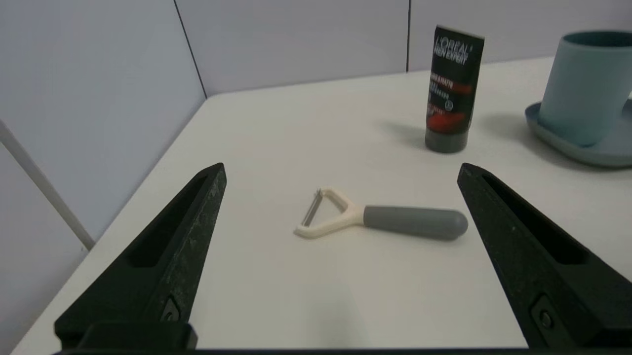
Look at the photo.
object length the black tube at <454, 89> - 12.7 centimeters.
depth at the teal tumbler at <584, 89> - 30.6 centimeters.
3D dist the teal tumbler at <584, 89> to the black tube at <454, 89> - 12.3 centimeters.
